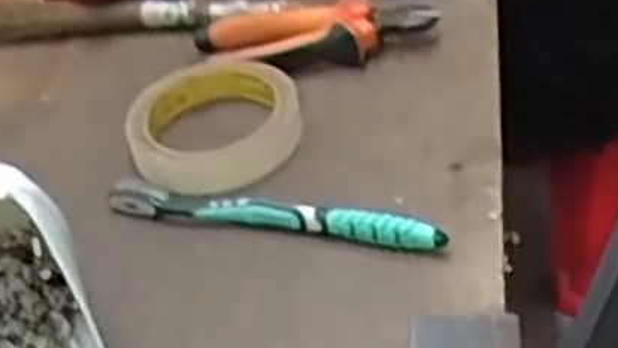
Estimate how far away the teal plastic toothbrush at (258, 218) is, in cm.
57.8
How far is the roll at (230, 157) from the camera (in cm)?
64.8
